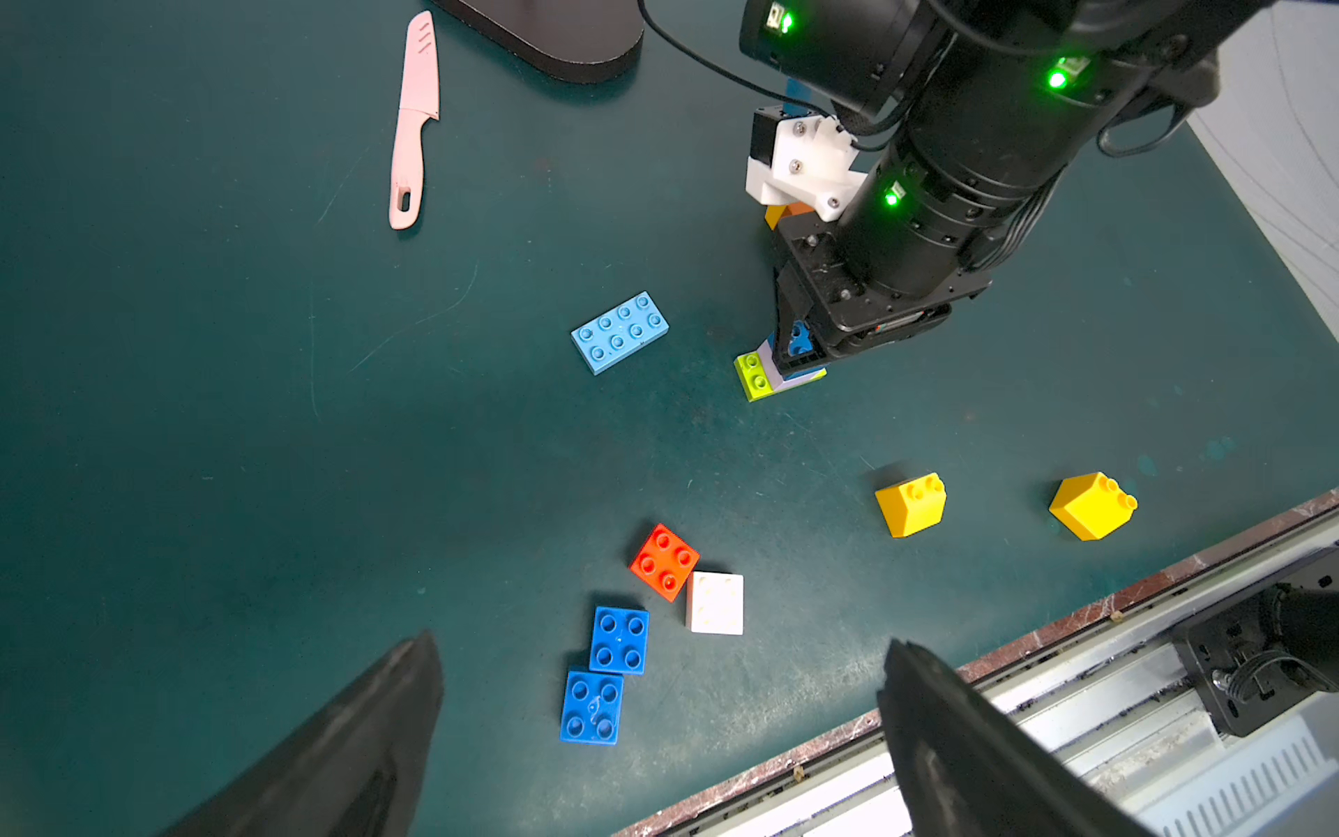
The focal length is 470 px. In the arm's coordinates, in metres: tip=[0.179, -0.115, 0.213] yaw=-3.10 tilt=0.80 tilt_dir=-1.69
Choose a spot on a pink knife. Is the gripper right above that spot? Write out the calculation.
Pink knife: pixel (413, 123)
Where the gripper would land: (611, 606)
Error right in the image ≈ -0.156 m
Error up in the image ≈ 0.320 m
Image right, in the arm's axes = (cos(yaw), sin(yaw)) = (cos(-3.10), sin(-3.10)) = (-0.999, -0.042)
Image up, in the arm's axes = (-sin(yaw), cos(yaw)) = (0.042, -0.999)
Move = error right × image right + error up × image up = -0.156 × (-0.999, -0.042) + 0.320 × (0.042, -0.999) = (0.169, -0.313) m
New position = tip + move = (0.179, -0.115) + (0.169, -0.313) = (0.348, -0.428) m
Distance to move = √(0.169² + (-0.313)²) = 0.356 m
Lined up (within 0.02 m)? 0.356 ≥ 0.02, so no
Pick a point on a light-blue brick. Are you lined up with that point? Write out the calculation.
Light-blue brick: pixel (619, 332)
Where the gripper would land: (611, 606)
Error right in the image ≈ 0.002 m
Error up in the image ≈ 0.166 m
Image right, in the arm's axes = (cos(yaw), sin(yaw)) = (cos(-3.10), sin(-3.10)) = (-0.999, -0.042)
Image up, in the arm's axes = (-sin(yaw), cos(yaw)) = (0.042, -0.999)
Move = error right × image right + error up × image up = 0.002 × (-0.999, -0.042) + 0.166 × (0.042, -0.999) = (0.005, -0.166) m
New position = tip + move = (0.179, -0.115) + (0.005, -0.166) = (0.184, -0.281) m
Distance to move = √(0.005² + (-0.166)²) = 0.166 m
Lined up (within 0.02 m)? 0.166 ≥ 0.02, so no
